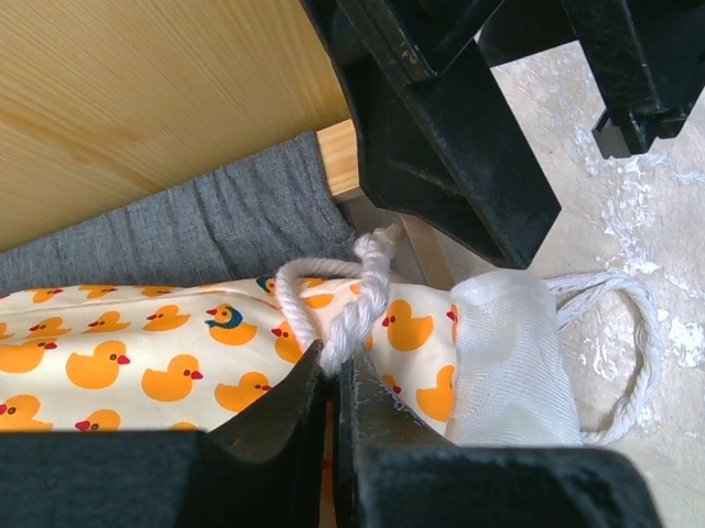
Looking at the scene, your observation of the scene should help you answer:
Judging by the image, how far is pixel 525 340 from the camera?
14.2 cm

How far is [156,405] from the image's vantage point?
15.8cm

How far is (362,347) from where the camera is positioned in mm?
133

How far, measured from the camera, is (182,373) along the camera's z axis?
160mm

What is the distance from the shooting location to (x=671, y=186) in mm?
248

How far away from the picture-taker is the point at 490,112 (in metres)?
0.089

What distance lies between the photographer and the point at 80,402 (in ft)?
0.517

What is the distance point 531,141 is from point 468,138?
0.199 metres

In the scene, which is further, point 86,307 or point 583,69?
point 583,69

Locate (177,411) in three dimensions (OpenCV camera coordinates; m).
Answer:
(-0.058, 0.049, 0.157)

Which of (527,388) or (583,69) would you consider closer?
(527,388)

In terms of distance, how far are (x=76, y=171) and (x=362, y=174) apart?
0.107 metres

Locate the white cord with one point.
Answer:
(372,295)

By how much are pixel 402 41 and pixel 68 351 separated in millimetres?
152

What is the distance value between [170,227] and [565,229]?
200 millimetres

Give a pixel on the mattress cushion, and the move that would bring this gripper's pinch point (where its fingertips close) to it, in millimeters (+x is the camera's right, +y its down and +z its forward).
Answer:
[111,352], offset (-78, 5, 14)

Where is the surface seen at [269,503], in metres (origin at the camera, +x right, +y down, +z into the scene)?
(-0.009, 0.025, 0.048)

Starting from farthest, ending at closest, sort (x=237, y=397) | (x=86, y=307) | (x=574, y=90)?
(x=574, y=90)
(x=86, y=307)
(x=237, y=397)

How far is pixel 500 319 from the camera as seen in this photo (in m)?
0.144
